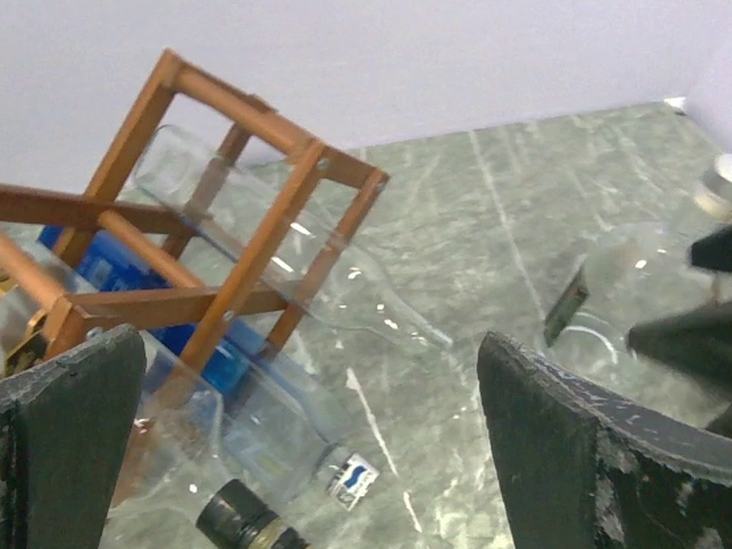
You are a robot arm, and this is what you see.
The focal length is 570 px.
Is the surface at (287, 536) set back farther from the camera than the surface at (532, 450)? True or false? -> True
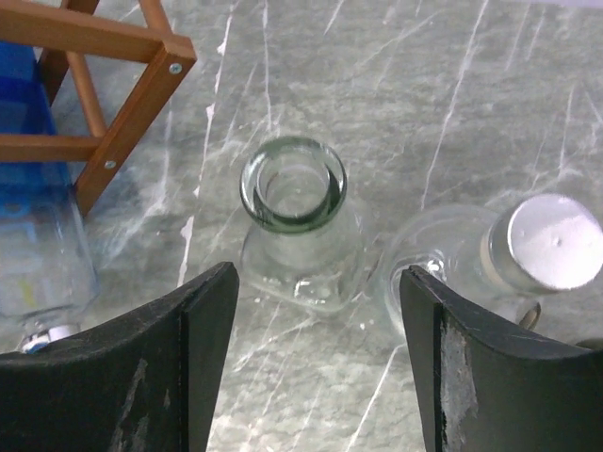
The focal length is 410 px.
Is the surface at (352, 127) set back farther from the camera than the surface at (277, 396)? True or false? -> True
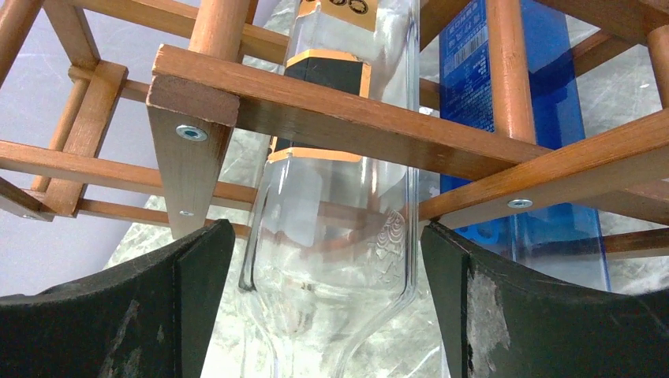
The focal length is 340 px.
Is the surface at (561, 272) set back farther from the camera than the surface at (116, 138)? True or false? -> False
